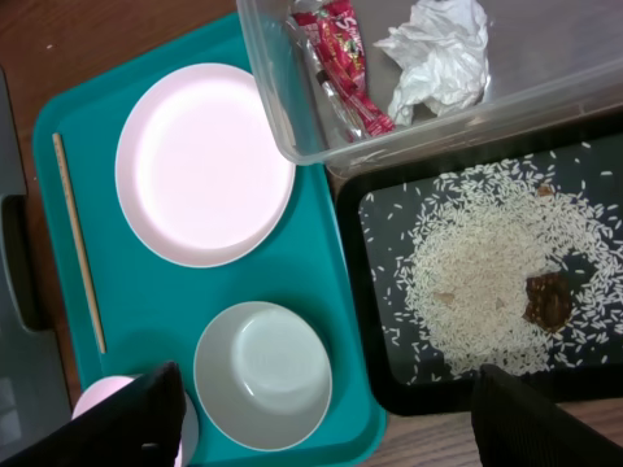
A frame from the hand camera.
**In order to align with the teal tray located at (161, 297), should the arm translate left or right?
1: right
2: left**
2: left

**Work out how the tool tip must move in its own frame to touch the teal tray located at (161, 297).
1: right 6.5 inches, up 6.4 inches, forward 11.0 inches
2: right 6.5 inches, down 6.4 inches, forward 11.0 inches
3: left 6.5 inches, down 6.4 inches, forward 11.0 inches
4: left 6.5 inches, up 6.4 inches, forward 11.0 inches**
3: left 6.5 inches, down 6.4 inches, forward 11.0 inches

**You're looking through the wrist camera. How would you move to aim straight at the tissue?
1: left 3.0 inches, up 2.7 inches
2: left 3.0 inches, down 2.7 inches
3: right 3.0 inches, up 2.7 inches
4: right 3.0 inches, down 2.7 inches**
3: right 3.0 inches, up 2.7 inches

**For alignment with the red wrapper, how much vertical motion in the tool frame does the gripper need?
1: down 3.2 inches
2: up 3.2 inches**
2: up 3.2 inches

